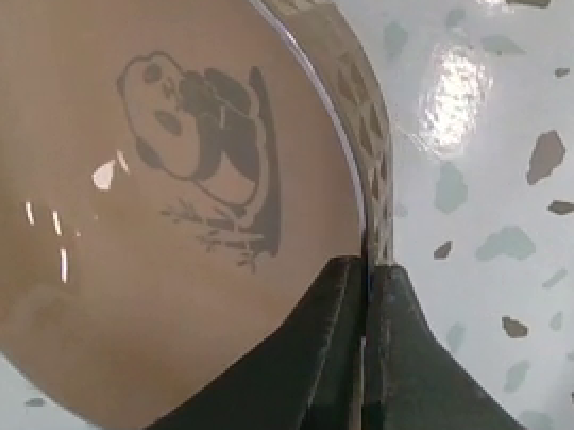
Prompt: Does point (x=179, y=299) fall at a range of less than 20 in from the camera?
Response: Yep.

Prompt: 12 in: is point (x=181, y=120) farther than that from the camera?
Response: Nope.

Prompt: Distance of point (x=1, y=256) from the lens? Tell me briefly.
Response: It's roughly 8.0 in from the lens.

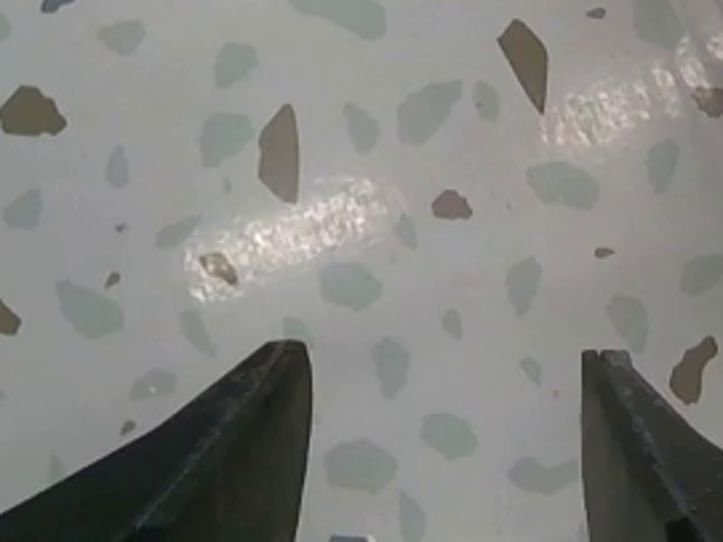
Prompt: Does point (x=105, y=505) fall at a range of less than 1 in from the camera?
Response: Nope.

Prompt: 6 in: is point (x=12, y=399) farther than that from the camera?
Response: Yep.

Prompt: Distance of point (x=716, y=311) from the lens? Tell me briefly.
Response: It's roughly 11.0 in from the lens.

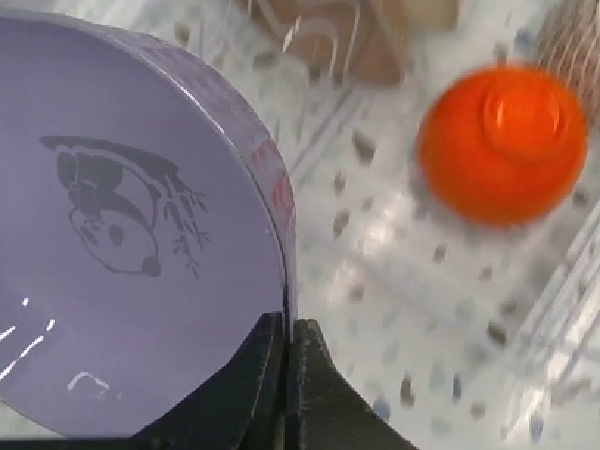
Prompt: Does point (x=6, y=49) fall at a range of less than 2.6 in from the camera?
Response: Nope.

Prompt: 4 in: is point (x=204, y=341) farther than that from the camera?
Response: Yep.

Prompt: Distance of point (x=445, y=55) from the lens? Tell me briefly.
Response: It's roughly 17.1 in from the lens.

